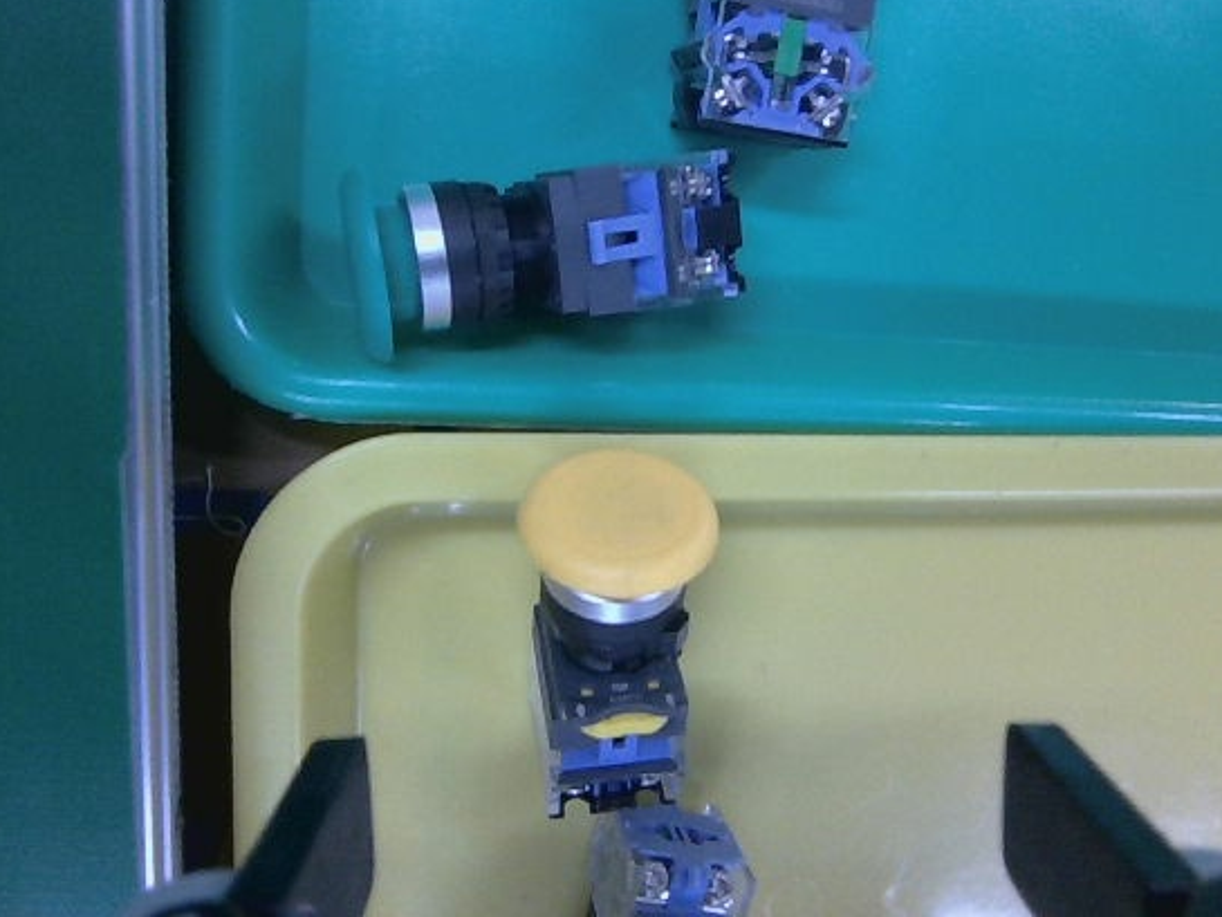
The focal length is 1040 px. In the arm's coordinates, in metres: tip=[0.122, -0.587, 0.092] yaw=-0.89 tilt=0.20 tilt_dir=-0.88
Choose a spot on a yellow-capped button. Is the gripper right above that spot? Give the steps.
Yellow-capped button: pixel (611, 651)
Going straight down, the gripper lands at: (621, 654)
Offset right in the picture ≈ -0.002 m
Offset up in the picture ≈ -0.001 m
Picture right, in the arm's axes = (cos(yaw), sin(yaw)) = (cos(-0.89), sin(-0.89)) = (0.629, -0.777)
Picture up, in the arm's axes = (-sin(yaw), cos(yaw)) = (0.777, 0.629)
Move = offset right × picture right + offset up × picture up = -0.002 × (0.629, -0.777) + (-0.001) × (0.777, 0.629) = (-0.002, 0.001) m
Goal = tip + move = (0.122, -0.587) + (-0.002, 0.001) = (0.120, -0.586) m
Distance to move = √((-0.002)² + 0.001²) = 0.002 m
Lined up (within 0.02 m)? 0.002 < 0.02, so yes
